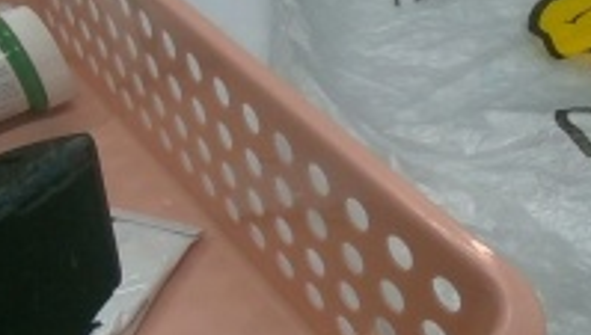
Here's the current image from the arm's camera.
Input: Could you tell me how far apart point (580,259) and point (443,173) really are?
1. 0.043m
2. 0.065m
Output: 2
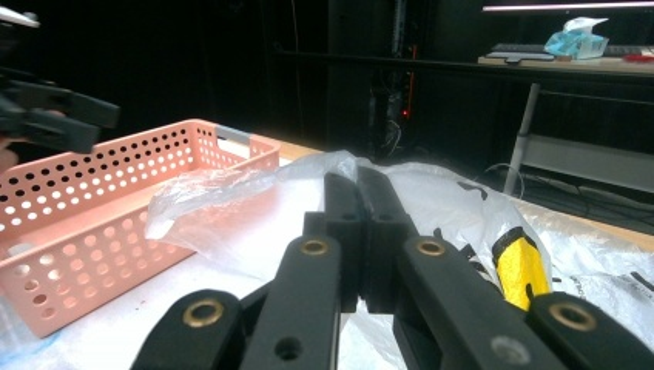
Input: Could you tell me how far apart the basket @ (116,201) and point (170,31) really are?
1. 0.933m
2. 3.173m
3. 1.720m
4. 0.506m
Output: 1
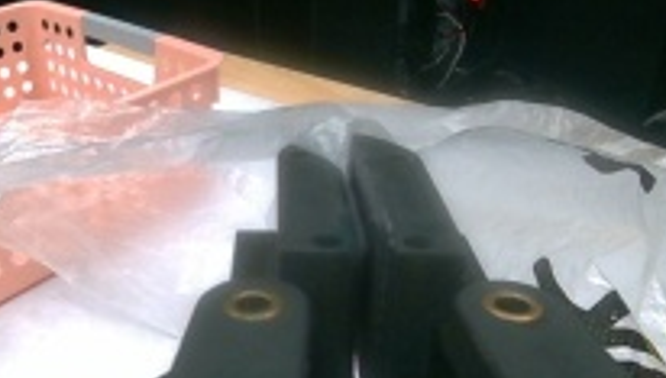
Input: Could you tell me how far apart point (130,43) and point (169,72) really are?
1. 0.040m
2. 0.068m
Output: 1
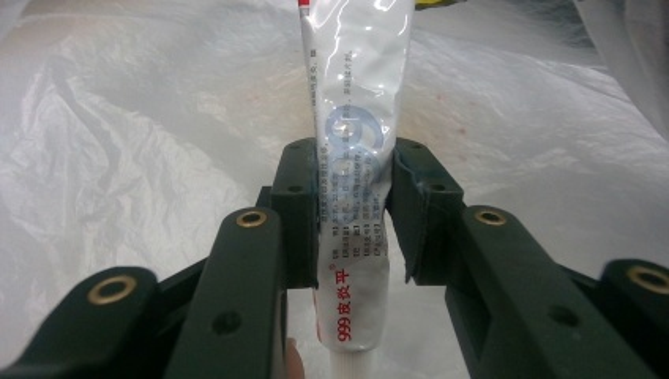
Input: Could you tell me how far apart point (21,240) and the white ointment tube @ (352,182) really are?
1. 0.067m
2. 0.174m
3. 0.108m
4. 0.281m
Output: 2
